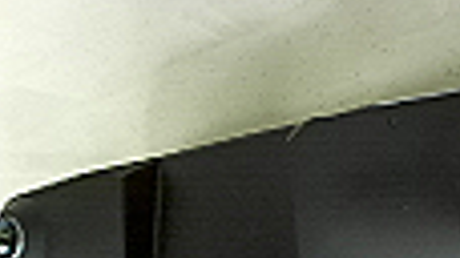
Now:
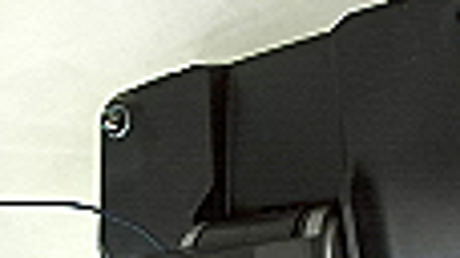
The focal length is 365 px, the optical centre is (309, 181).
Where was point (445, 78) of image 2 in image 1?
[457, 247]
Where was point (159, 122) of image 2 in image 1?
[61, 241]
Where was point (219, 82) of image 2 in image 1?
[141, 189]
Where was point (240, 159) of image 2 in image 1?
out of view
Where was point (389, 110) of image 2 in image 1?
out of view
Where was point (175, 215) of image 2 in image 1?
out of view
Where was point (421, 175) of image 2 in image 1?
out of view
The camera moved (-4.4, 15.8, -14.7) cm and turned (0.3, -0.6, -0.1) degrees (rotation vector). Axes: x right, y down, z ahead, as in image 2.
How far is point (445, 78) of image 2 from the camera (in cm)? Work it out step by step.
Same point in image 1: (457, 247)
Lens distortion: small
Without the rotation = (457, 247) rotated by (-0.3, 0.6, 0.1) degrees = (461, 250)
Parallax in y = 250 − 78 = 172 px
Pixels from centre = 250 − 181 = 69 px
Depth = (focal length × move down − pixels from centre × move ahead) / parallax = (365 × 15.8 − 69 × (-14.7)) / 172 = (5767 − (-1014.3)) / 172 = 6781.3 / 172 = 39.4 cm
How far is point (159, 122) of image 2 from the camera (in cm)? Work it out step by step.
Same point in image 1: (61, 241)
Lens distortion: small
Without the rotation = (61, 241) rotated by (-0.3, 0.6, 0.1) degrees = (66, 242)
Parallax in y = 242 − 122 = 120 px
Pixels from centre = 242 − 181 = 61 px
Depth = (focal length × move down − pixels from centre × move ahead) / parallax = (365 × 15.8 − 61 × (-14.7)) / 120 = (5767 − (-896.7)) / 120 = 6663.7 / 120 = 55.5 cm
